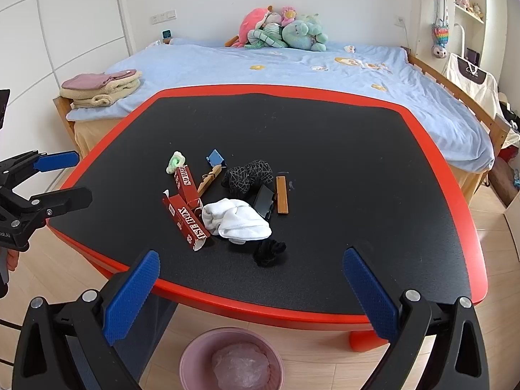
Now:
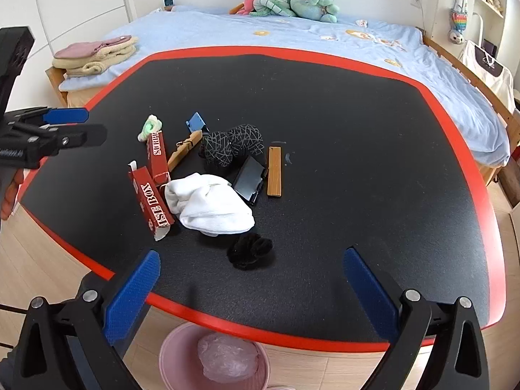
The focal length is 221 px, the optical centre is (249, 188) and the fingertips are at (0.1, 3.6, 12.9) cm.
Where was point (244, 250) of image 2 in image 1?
[266, 251]
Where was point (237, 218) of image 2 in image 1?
[260, 229]
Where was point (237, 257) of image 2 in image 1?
[261, 257]
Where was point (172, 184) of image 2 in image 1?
[208, 207]
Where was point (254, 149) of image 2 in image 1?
[266, 179]
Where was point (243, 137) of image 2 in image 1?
[257, 170]
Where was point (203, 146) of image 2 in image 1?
[227, 178]
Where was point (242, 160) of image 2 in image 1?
[258, 187]
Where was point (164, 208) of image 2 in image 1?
[200, 225]
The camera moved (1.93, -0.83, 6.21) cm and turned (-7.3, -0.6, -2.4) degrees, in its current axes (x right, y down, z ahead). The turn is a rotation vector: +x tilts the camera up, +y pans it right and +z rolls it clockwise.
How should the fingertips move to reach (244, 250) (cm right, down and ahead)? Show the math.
Same point in image 1: (266, 251)
Lens distortion: small
Corrected for the turn = (266, 251) rotated by (7.3, 0.6, 2.4) degrees = (266, 222)
Shift in y = 222 - 250 = -28 px
Pixels from centre = 222 - 188 = 34 px
Depth = (focal length * move down - pixels from centre * move ahead) / shift = (221 * (-0.83) - 34 * 6.21) / (-28) = (-183.43 - 211.14) / (-28) = -394.57 / (-28) = 14.1 cm
Right of the camera ~ -0.4 cm
Down from the camera ~ 4.1 cm
Offset = (right, down, depth) - fingertips = (-0.4, 4.1, 14.1) - (0.1, 3.6, 12.9) = (-0.5, 0.5, 1.2) cm
Is that point where the fingertips would close? maybe
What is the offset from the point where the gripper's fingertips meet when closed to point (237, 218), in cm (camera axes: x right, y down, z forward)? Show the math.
Same point in image 1: (260, 229)
Lens distortion: small
Corrected for the turn = (260, 229) rotated by (7.3, 0.6, 2.4) degrees = (261, 201)
Shift in x = 261 - 237 = 24 px
Pixels from centre = 261 - 249 = 12 px
Depth = (focal length * move right - pixels from centre * move ahead) / shift = (221 * 1.93 - 12 * 6.21) / 24 = (426.53 - 74.52) / 24 = 352.01 / 24 = 14.7 cm
Right of the camera = (x - centre x) * depth / focal length = (237 - 249) * 14.7 / 221 = -0.8 cm
Down from the camera = (y - centre y) * depth / focal length = (218 - 188) * 14.7 / 221 = 2.0 cm
Offset = (right, down, depth) - fingertips = (-0.8, 2.0, 14.7) - (0.1, 3.6, 12.9) = (-0.9, -1.6, 1.8) cm
Is that point where the fingertips would close? no
